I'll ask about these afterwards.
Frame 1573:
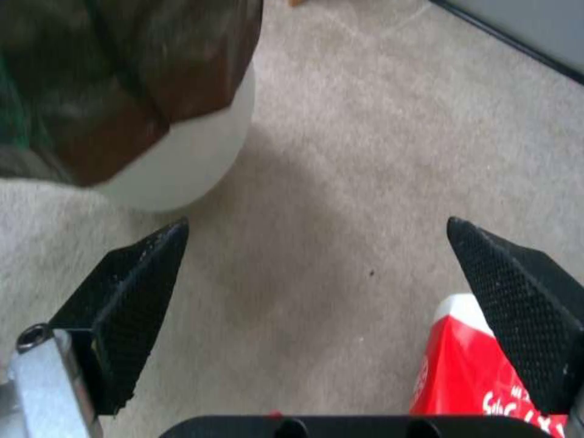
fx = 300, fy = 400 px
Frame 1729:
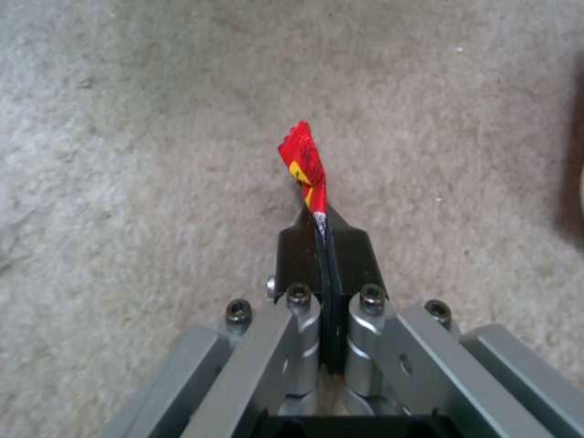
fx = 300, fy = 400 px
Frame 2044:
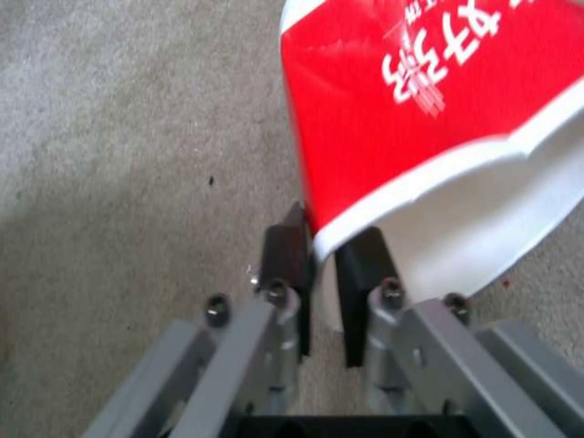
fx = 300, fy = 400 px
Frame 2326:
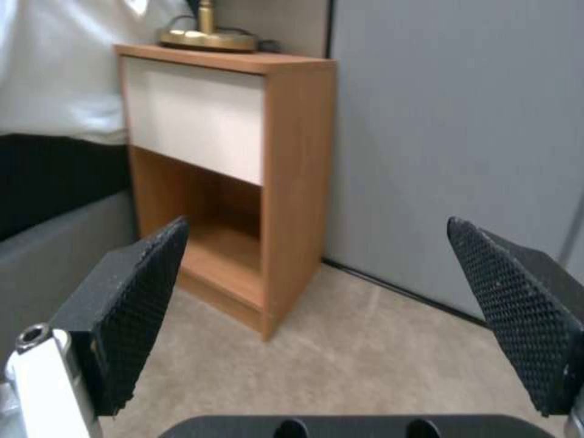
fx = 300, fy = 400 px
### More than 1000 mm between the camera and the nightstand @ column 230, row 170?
No.

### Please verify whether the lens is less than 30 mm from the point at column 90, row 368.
No.

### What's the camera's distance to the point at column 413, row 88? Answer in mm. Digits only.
659

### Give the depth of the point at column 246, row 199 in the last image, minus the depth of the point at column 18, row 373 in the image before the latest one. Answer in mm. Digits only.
764

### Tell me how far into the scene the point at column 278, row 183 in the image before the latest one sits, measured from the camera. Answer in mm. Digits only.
216

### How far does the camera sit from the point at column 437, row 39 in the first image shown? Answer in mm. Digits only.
632

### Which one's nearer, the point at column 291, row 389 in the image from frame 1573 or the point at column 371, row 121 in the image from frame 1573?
point at column 291, row 389 in the image from frame 1573

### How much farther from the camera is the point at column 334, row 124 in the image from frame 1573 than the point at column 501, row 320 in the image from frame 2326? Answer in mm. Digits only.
383

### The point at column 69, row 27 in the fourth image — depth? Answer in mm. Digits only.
554

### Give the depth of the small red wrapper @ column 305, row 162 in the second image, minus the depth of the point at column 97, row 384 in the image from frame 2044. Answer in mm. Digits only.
-64

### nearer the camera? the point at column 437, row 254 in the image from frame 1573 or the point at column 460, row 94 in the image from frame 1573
point at column 437, row 254 in the image from frame 1573

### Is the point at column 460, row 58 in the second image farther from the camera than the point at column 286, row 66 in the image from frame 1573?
No.

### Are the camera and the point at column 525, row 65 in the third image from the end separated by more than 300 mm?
No.

